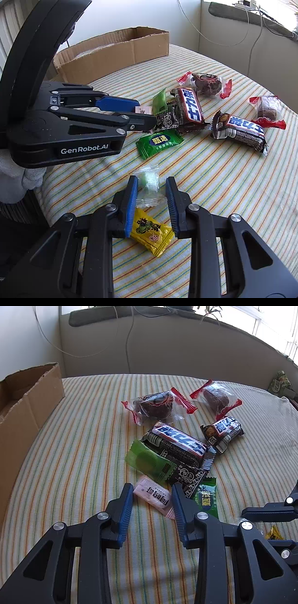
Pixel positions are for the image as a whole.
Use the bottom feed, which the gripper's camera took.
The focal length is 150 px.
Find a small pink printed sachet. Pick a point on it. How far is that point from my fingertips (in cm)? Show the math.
Where the fingertips would meet: at (152, 488), depth ≈ 13.1 cm
Small pink printed sachet: at (154, 497), depth ≈ 11.6 cm
Ahead = object depth − fingertip depth = 11.6 − 13.1 = -1.5 cm
Right of the fingertips ≈ 0.2 cm
Down from the fingertips ≈ 0.4 cm
Straight-line distance = √(ahead² + right² + down²) = √((-1.5)² + 0.2² + 0.4²) = 1.6 cm
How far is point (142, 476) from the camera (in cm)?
13.2
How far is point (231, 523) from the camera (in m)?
0.109
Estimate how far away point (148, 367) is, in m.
0.578
